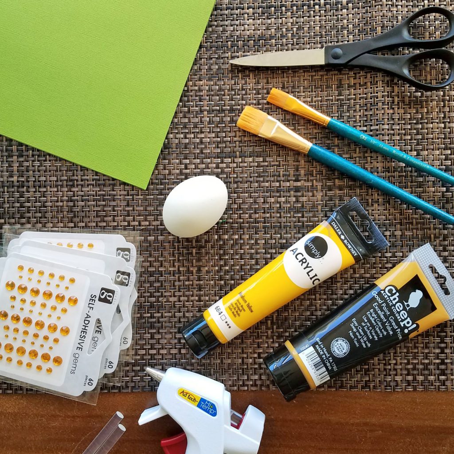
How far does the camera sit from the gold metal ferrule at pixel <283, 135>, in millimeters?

459 mm.

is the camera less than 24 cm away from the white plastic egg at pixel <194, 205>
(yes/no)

No.

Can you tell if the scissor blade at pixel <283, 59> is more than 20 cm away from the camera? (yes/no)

Yes.

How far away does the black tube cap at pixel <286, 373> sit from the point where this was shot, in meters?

0.439 m.

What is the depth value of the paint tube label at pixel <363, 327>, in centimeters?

43.7 cm.

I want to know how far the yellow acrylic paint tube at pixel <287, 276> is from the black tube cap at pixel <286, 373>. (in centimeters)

7.0 cm.

